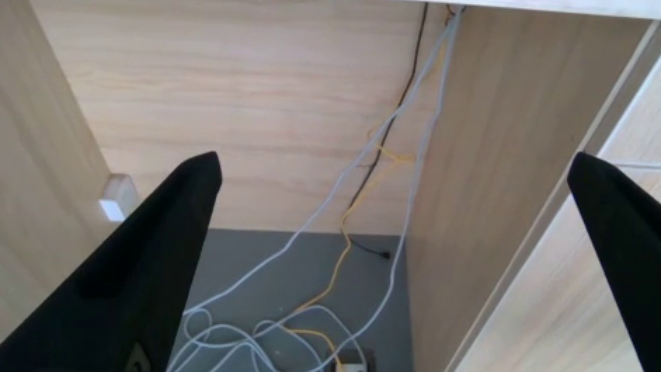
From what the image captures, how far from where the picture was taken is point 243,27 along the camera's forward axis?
90.1cm

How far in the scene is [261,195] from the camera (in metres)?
1.265

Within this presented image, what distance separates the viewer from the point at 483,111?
688mm

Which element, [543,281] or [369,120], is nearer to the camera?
[543,281]

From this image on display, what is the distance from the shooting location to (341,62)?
93.8cm

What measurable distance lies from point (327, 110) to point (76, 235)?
616mm

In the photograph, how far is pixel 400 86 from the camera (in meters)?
0.963

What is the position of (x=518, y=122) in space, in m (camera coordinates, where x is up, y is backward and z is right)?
(0.075, -0.548, 0.225)

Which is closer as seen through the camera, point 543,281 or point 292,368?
point 543,281

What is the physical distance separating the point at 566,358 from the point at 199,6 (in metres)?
0.853

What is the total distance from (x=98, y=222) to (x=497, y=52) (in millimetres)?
979

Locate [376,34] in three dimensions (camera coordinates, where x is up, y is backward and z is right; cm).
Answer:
(28.4, -88.4, 9.0)

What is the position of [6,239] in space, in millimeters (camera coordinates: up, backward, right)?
(-93, -880, -563)

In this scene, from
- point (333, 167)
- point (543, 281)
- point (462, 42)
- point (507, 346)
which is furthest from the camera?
point (333, 167)

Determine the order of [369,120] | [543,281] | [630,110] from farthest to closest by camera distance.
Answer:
[369,120] → [543,281] → [630,110]

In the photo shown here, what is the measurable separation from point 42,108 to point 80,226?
28.3cm

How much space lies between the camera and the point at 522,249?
51.1cm

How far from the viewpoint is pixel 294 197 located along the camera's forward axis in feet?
4.130

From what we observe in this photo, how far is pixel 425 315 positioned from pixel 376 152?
383 mm

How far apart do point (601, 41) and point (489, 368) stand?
0.557m

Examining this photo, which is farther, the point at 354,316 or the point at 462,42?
the point at 354,316

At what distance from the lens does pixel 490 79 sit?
26.15 inches

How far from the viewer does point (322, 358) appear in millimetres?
1155
